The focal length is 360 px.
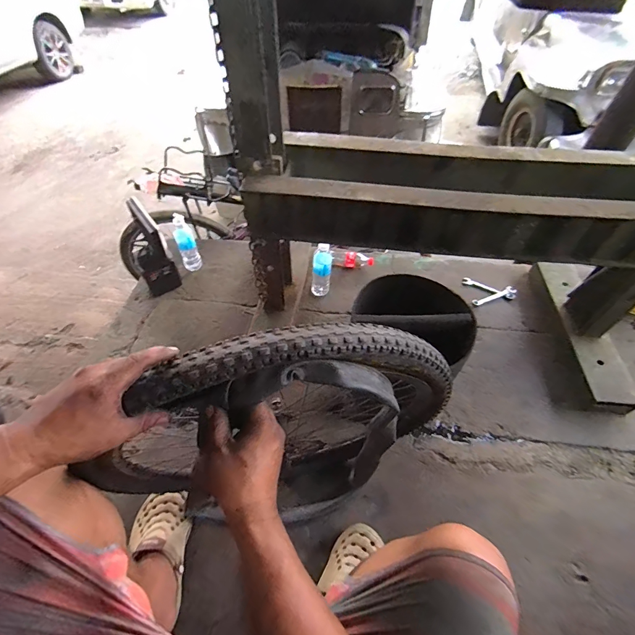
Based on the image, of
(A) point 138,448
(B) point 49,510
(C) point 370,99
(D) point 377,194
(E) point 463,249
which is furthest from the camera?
(C) point 370,99

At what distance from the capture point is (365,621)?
37.7cm

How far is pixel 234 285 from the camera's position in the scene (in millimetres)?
1347

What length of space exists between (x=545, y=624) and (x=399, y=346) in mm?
769

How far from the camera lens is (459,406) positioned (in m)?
1.033

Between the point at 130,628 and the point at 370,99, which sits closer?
the point at 130,628

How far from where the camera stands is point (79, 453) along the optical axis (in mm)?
356

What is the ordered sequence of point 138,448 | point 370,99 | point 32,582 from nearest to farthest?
point 32,582 < point 138,448 < point 370,99

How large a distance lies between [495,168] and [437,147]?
0.148 metres

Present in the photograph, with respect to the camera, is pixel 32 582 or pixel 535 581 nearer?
pixel 32 582

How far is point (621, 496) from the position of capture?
895 mm

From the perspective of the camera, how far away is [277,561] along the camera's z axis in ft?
1.111

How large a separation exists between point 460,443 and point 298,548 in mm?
492

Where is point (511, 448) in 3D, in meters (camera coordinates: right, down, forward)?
(0.515, 0.349, 0.949)

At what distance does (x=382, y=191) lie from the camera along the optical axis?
73.7 cm

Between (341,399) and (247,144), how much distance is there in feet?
2.400

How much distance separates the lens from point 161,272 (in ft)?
4.013

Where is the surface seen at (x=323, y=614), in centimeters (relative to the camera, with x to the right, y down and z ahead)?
(0.5, 27.4, 33.0)

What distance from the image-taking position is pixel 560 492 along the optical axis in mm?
887

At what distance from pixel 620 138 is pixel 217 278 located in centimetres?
156.9

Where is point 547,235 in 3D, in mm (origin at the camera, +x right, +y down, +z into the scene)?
(489, -175, 759)

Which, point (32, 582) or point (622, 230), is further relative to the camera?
point (622, 230)

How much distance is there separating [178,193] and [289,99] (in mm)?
1147
